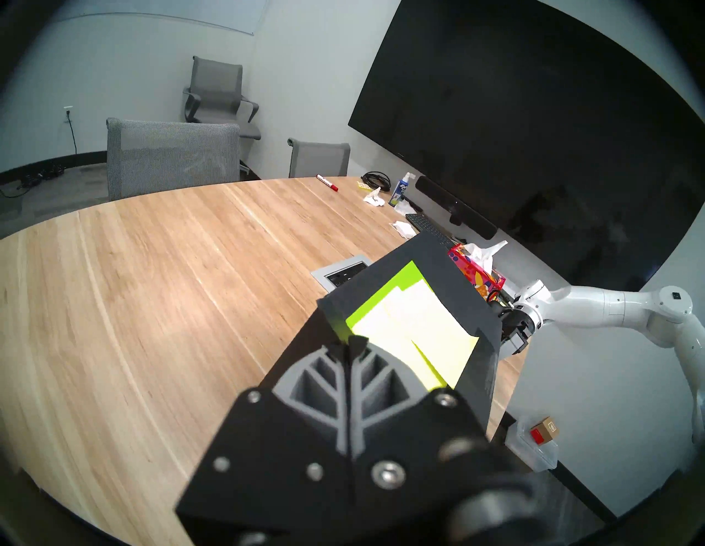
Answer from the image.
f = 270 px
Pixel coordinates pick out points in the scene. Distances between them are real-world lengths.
The segment joining pixel (262, 84) and pixel (113, 438) has a length of 2.54m.
The z-distance from the camera to pixel (262, 84) is 2.06m.
Pixel (235, 278) has a depth from the camera of 0.62m.
The camera's distance to pixel (507, 253) comes out to 1.30m.
The estimated distance from pixel (553, 91) to pixel (515, 260) is 0.78m.
The z-distance from the camera to pixel (113, 438) is 0.30m.
